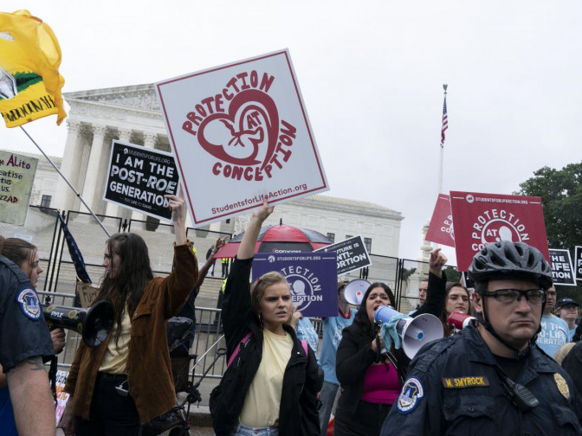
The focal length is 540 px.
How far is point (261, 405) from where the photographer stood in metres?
2.97

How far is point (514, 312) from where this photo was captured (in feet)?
6.47

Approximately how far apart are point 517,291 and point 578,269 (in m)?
11.9

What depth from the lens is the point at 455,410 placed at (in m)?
1.83

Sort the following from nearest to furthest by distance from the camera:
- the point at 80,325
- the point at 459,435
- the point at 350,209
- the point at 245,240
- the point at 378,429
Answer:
the point at 459,435
the point at 80,325
the point at 245,240
the point at 378,429
the point at 350,209

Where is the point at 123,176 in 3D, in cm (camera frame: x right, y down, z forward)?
(-189, -46, 606)

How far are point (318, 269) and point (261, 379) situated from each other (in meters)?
1.97

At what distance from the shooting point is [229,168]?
12.7 feet

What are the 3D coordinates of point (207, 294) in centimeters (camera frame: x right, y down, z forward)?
(-389, 357, 2504)

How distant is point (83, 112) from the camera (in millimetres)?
52506

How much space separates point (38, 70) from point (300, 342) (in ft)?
16.9

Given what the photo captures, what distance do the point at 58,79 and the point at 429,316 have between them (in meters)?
5.54

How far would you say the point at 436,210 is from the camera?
6181 millimetres

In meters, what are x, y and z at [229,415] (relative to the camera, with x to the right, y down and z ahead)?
(-0.33, 1.07, 2.90)

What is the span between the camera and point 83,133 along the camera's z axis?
177 ft

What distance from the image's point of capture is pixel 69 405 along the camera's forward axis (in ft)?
11.5

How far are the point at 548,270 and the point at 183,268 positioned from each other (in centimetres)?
200

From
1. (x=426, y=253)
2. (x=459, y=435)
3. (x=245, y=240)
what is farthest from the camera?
(x=426, y=253)

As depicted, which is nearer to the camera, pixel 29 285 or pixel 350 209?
pixel 29 285

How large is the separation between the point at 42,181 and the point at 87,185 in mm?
22381

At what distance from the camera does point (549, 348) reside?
584cm

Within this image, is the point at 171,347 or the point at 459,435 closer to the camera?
the point at 459,435

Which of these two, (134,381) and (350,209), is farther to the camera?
(350,209)
